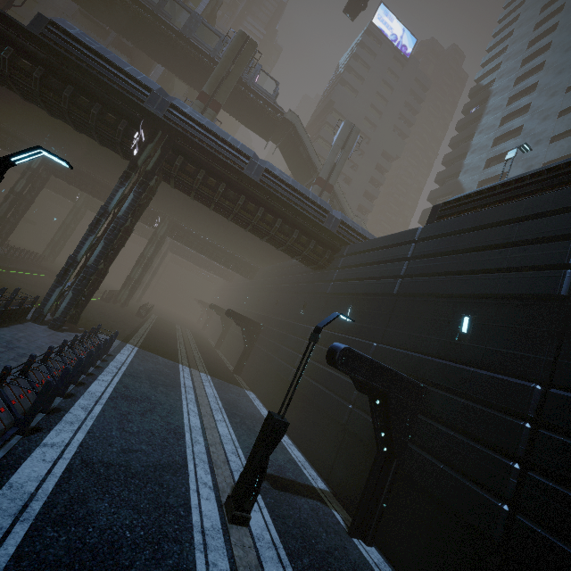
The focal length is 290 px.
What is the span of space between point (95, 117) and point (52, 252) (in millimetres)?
37977

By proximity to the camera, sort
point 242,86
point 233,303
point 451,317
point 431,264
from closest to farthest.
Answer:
point 451,317
point 431,264
point 242,86
point 233,303

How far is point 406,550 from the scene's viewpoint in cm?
780

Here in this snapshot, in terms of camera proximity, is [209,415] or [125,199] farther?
[125,199]

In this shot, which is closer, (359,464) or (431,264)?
(359,464)

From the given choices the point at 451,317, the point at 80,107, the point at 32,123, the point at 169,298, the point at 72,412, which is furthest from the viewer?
the point at 169,298

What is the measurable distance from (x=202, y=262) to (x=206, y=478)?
148ft

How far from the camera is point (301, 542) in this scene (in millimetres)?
7148

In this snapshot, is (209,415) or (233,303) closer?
(209,415)

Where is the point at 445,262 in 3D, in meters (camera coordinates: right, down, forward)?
(6.24, -0.89, 11.12)

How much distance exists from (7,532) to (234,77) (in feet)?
111

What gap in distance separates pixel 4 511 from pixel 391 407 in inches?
345

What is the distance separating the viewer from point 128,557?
4746 millimetres

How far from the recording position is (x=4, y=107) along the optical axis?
78.6ft

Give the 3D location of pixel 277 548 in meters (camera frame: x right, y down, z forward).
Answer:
(-0.19, 6.02, 6.54)

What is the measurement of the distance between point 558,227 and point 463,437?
653cm

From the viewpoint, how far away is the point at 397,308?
41.2 feet

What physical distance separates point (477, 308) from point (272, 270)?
24760mm

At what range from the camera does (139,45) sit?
30750 millimetres

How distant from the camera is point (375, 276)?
14.8m

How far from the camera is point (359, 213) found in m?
51.0

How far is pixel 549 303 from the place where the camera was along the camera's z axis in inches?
301

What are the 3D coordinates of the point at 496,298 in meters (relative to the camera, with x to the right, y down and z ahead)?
(6.58, 0.40, 8.91)
